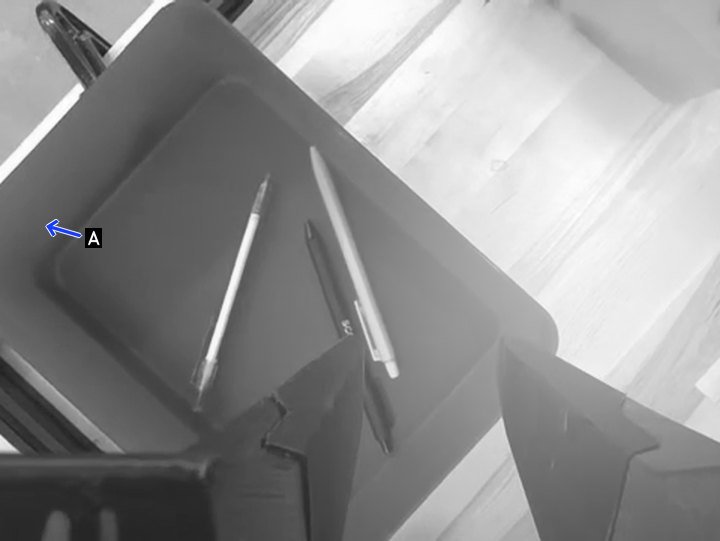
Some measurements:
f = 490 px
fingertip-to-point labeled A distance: 10.7 inches
